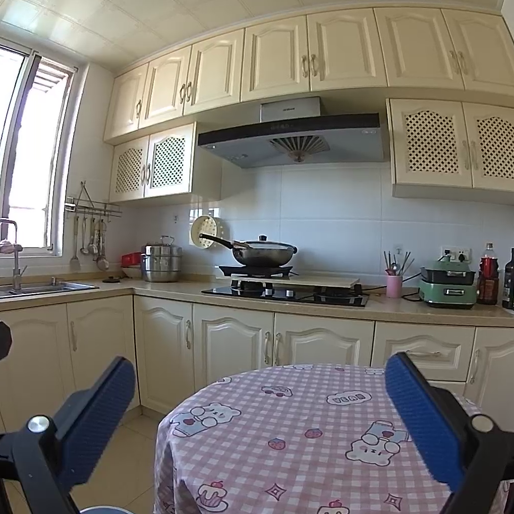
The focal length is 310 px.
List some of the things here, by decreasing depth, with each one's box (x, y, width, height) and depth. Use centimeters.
stainless steel steamer pot: [140, 235, 43, 47], 190.8 cm
black gas stove: [202, 269, 167, 38], 153.8 cm
black frying pan: [199, 233, 99, 34], 152.9 cm
pink utensil cup: [386, 275, 17, 23], 145.2 cm
black range hood: [198, 113, 186, 55], 130.2 cm
green electric cooker: [419, 260, 58, 49], 109.7 cm

